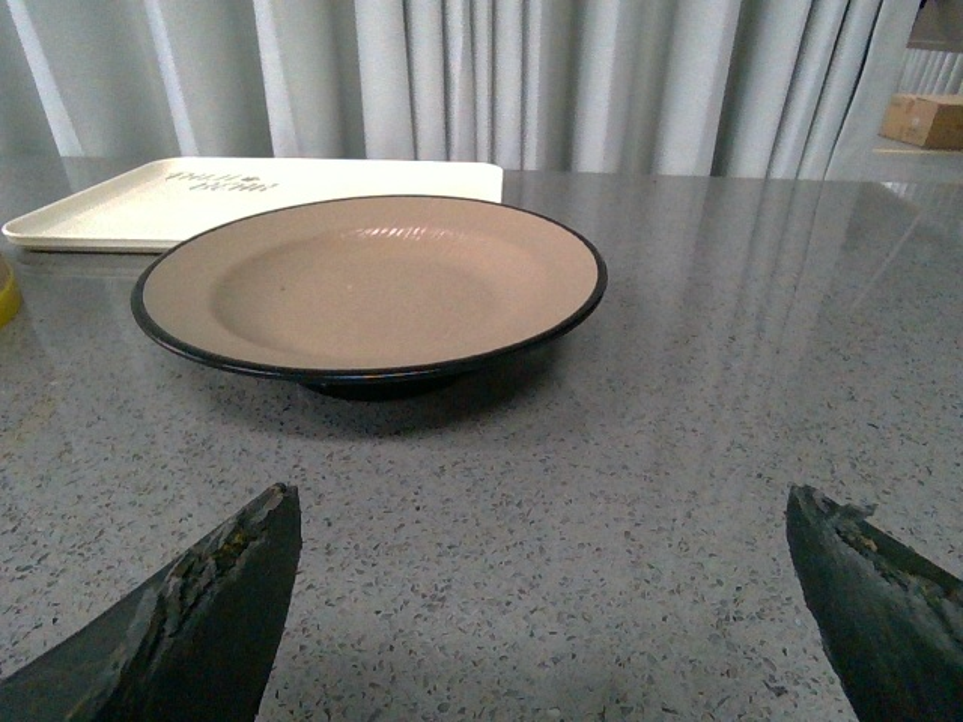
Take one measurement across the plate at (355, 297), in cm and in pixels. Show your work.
True size ≈ 20.9 cm
Edge pixels: (133, 311), (606, 283)
Size in pixels = √((606 − 133)² + (311 − 283)²) = 474 px
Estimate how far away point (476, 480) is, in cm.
23.4
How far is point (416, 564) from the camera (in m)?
0.20
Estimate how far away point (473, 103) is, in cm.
66.7
